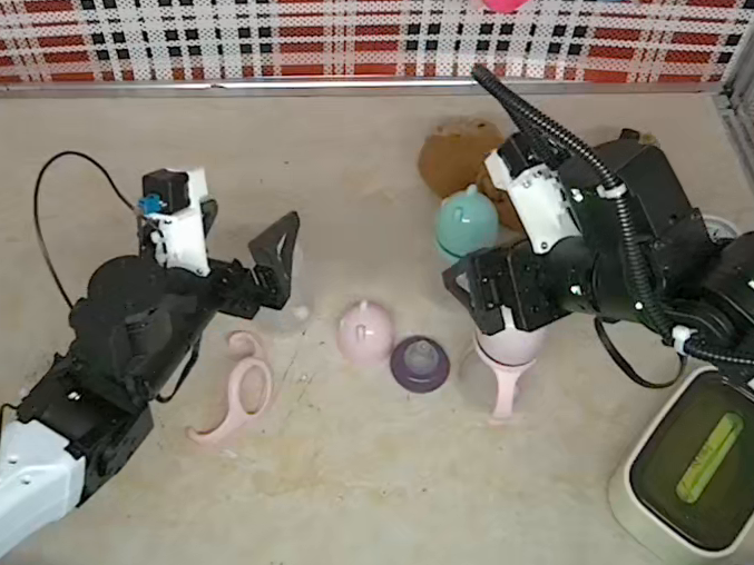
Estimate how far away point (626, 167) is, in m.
0.512
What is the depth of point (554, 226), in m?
0.628
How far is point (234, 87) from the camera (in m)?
1.313
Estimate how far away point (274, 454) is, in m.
0.891
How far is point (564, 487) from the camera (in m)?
0.862
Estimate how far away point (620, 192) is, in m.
0.505
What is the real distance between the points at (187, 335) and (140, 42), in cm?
67.7
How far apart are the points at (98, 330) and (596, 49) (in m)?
0.945
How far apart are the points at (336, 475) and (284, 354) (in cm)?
15.3
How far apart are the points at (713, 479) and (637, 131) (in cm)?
44.3
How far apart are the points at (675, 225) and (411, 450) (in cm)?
48.1
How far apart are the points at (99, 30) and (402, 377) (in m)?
0.674
